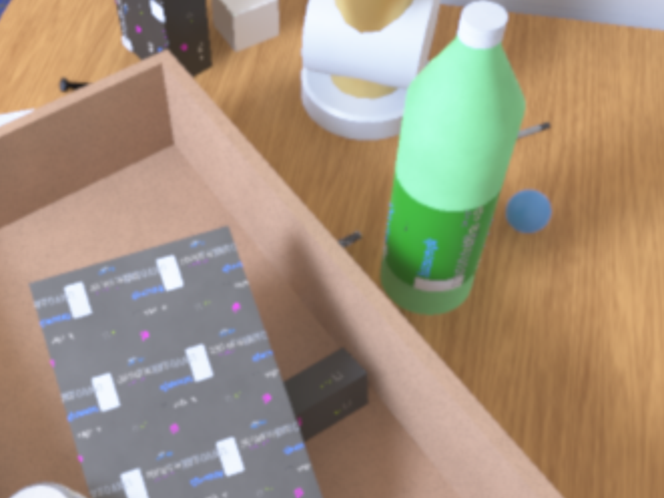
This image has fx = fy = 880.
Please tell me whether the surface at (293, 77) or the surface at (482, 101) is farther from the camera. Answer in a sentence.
The surface at (293, 77) is farther.
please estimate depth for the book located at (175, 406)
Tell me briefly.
Around 65.8 cm.
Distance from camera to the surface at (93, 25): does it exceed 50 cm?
Yes.
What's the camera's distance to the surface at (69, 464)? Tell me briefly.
73.4 cm or so.
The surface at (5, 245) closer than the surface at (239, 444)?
No.
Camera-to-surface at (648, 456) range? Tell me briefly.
77.2 cm or so.
